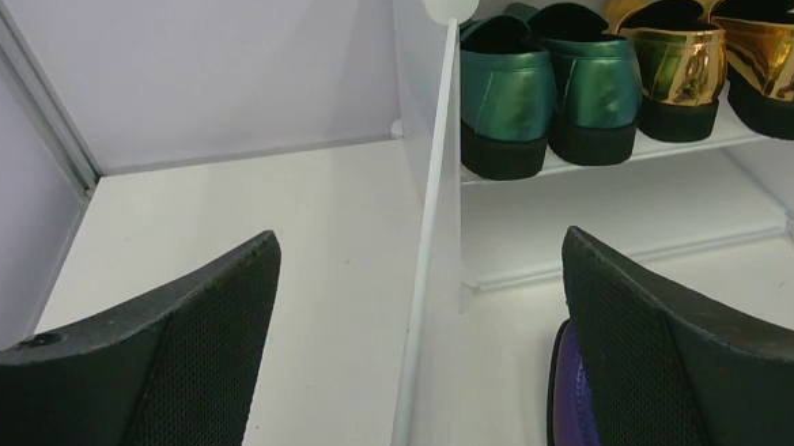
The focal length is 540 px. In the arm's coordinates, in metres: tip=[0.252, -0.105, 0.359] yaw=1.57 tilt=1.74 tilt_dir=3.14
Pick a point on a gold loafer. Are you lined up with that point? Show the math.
Gold loafer: at (679, 48)
Where the gripper would land if it went straight down: below the picture
Gap right in the picture ≈ 0.221 m
Gap up in the picture ≈ 0.322 m
Picture right, in the arm's axes = (cos(yaw), sin(yaw)) = (cos(1.57), sin(1.57)) = (0.001, 1.000)
Picture up, in the arm's axes = (-sin(yaw), cos(yaw)) = (-1.000, 0.001)
Move = gap right * picture right + gap up * picture up = 0.221 * (0.001, 1.000) + 0.322 * (-1.000, 0.001) = (-0.322, 0.221) m
New position = tip + move = (0.252, -0.105) + (-0.322, 0.221) = (-0.070, 0.116) m
Length of the move = sqrt((-0.322)^2 + 0.221^2) = 0.391 m
Lined up (within 0.02 m)? 0.391 >= 0.02, so no
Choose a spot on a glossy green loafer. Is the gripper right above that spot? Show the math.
Glossy green loafer: at (506, 75)
Where the gripper would land if it went straight down: below the picture
Gap right in the picture ≈ 0.063 m
Gap up in the picture ≈ 0.263 m
Picture right, in the arm's axes = (cos(yaw), sin(yaw)) = (cos(1.57), sin(1.57)) = (0.001, 1.000)
Picture up, in the arm's axes = (-sin(yaw), cos(yaw)) = (-1.000, 0.001)
Move = gap right * picture right + gap up * picture up = 0.063 * (0.001, 1.000) + 0.263 * (-1.000, 0.001) = (-0.263, 0.063) m
New position = tip + move = (0.252, -0.105) + (-0.263, 0.063) = (-0.011, -0.042) m
Length of the move = sqrt((-0.263)^2 + 0.063^2) = 0.270 m
Lined up (within 0.02 m)? 0.270 >= 0.02, so no
